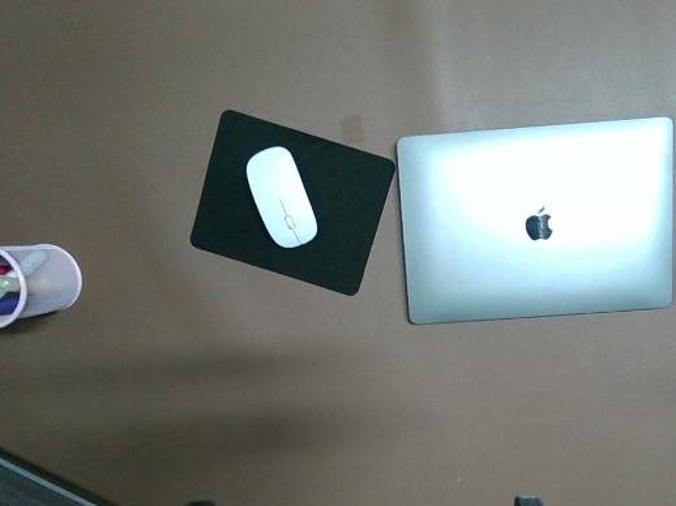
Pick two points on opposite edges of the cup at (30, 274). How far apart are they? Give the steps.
Physical size ≈ 8.2 cm
Opposite edges: (30, 245), (30, 316)
Size in the image = 316 - 245 = 71 px
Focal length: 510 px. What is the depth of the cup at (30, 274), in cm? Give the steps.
Depth = focal length * physical size / size in the image = 510 * 8.2 / 71 = 58.9 cm
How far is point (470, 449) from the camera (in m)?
0.620
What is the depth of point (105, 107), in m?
0.579
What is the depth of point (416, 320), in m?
0.594
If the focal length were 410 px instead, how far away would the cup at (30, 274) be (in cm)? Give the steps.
Depth = focal length * physical size / size in the image = 410 * 8.2 / 71 = 47.4 cm
